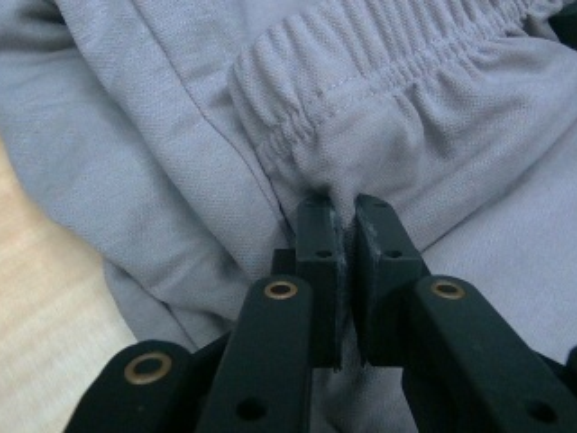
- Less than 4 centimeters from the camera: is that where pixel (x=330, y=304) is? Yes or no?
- No
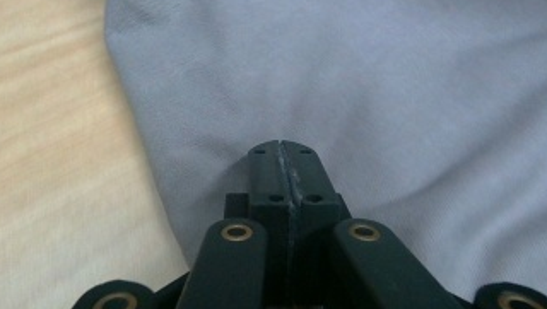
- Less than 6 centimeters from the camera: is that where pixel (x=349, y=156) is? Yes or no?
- No
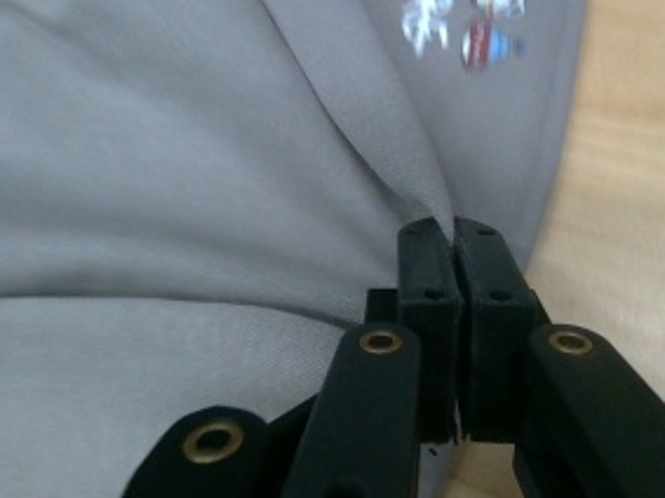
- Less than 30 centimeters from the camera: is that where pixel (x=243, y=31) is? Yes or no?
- Yes
